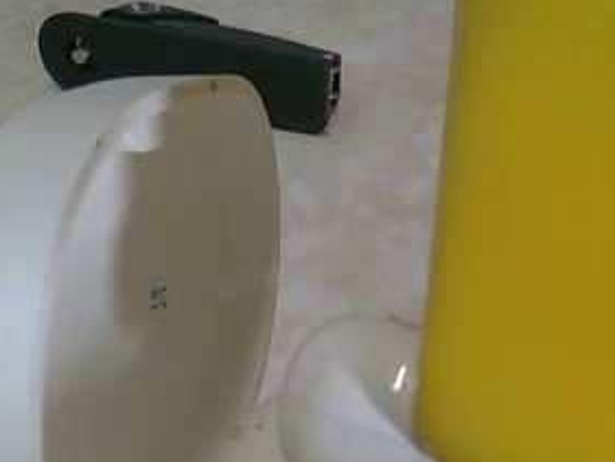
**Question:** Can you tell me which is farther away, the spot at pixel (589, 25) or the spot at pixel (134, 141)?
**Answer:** the spot at pixel (134, 141)

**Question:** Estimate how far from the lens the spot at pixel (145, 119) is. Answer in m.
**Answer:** 0.067 m

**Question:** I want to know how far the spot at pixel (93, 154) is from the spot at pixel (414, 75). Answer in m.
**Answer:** 0.417 m

